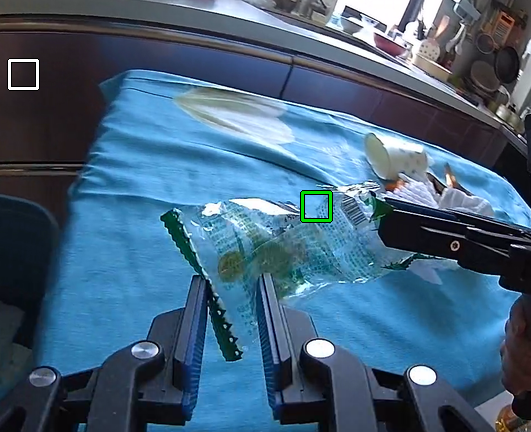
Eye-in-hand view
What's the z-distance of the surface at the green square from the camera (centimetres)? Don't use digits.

thirty-three centimetres

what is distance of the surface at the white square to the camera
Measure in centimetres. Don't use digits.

forty-seven centimetres

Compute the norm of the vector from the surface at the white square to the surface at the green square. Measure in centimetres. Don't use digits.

fifty-seven centimetres

